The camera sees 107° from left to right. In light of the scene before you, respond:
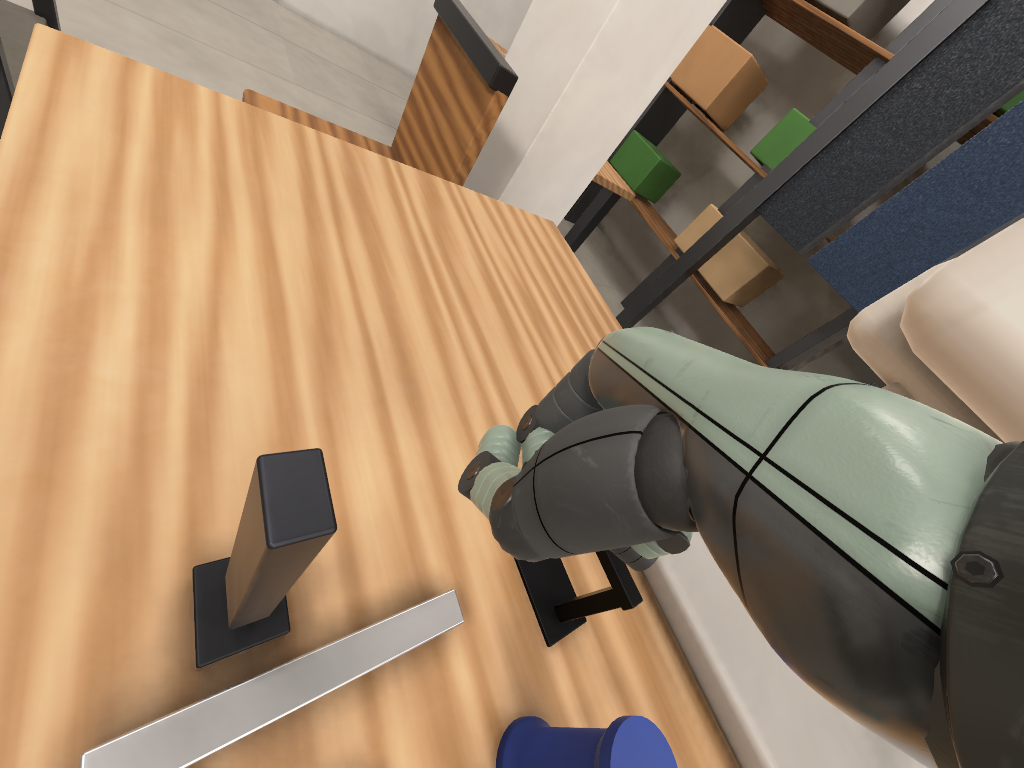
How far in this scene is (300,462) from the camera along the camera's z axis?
142 millimetres

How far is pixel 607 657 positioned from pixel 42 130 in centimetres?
81.2

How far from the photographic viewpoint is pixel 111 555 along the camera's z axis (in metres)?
0.251

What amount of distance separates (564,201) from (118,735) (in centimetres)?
148.1

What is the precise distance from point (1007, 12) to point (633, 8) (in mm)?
1663

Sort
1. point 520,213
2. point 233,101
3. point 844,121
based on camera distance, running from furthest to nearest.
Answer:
1. point 844,121
2. point 520,213
3. point 233,101

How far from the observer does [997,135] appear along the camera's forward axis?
55.84 inches

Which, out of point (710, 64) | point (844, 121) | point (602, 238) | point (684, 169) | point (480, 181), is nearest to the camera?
point (480, 181)

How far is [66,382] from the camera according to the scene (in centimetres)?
28.9

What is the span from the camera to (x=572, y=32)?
39.39 inches

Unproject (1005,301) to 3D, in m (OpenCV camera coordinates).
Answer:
(0.380, -0.063, 0.292)

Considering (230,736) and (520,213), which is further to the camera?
(520,213)

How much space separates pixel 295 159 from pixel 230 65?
2192 millimetres

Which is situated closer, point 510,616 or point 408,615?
point 408,615

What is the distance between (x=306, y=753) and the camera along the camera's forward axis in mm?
249

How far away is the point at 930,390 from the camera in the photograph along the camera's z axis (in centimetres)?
40.4

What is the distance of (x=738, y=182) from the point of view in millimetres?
2992

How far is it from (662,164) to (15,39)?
316.4cm

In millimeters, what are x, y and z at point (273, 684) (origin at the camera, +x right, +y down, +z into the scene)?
(-150, 189, 239)

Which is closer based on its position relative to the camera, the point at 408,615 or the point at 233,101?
the point at 408,615

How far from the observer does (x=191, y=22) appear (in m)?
1.993

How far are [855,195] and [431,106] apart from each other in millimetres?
1893

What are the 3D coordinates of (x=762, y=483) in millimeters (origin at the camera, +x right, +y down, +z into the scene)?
(42, 17, 64)
